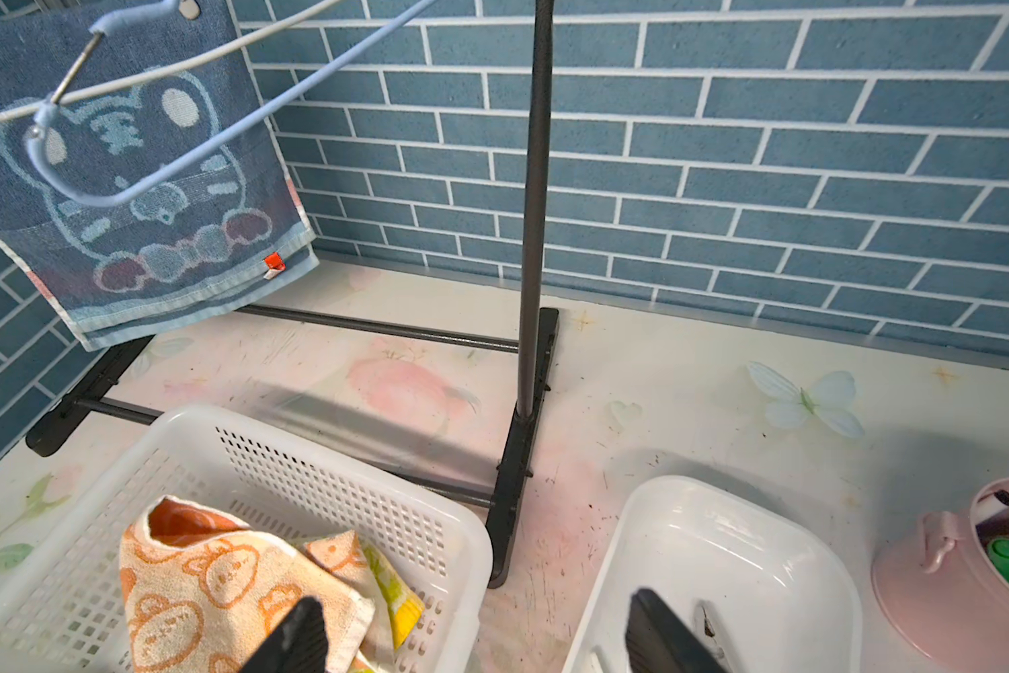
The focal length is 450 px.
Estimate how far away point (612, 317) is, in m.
0.597
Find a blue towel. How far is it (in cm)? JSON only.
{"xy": [160, 262], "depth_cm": 44.7}
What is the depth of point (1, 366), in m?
0.602
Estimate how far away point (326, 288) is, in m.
0.699
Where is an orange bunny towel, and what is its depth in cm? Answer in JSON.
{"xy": [214, 579], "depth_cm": 36.1}
